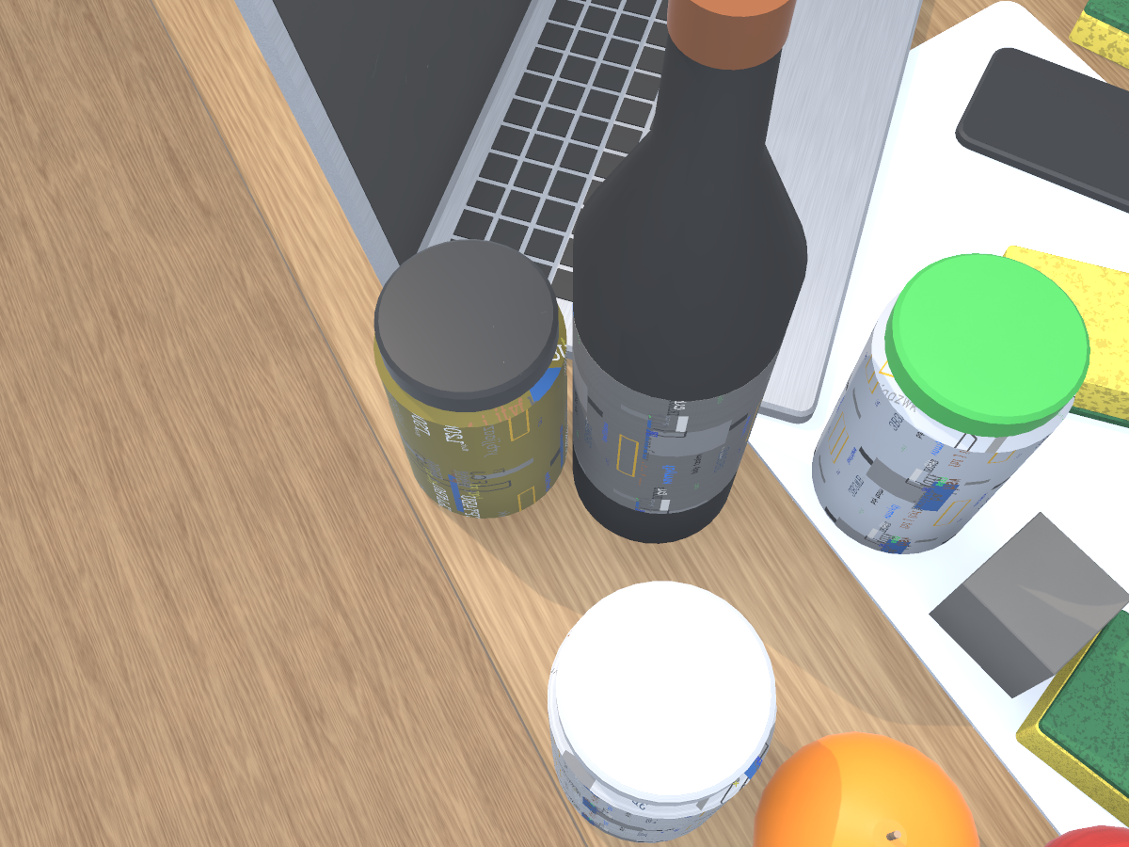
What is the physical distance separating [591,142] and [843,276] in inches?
5.89

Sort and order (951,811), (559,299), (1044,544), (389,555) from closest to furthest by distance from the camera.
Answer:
(951,811) → (1044,544) → (559,299) → (389,555)

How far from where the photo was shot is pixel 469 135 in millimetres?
585

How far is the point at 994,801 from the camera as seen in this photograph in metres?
0.47

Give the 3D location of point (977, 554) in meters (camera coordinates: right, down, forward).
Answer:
(0.188, 0.060, 0.511)

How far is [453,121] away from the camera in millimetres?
563

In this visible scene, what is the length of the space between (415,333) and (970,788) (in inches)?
11.71

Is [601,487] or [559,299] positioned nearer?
[601,487]

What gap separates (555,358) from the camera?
434 mm

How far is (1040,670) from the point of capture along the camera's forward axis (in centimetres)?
44.7

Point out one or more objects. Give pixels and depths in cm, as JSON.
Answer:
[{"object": "jar", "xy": [659, 710], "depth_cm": 36.1}, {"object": "block", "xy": [1030, 607], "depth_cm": 45.1}]

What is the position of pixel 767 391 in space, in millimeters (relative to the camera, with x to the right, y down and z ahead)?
(96, -15, 533)

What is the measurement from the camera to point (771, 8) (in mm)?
254

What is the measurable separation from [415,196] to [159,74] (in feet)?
3.63

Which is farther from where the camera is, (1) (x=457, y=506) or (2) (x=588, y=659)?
(1) (x=457, y=506)

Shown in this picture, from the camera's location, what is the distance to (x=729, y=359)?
0.36 m

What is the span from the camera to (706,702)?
36.2 cm

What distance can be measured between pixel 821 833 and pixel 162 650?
0.92 meters
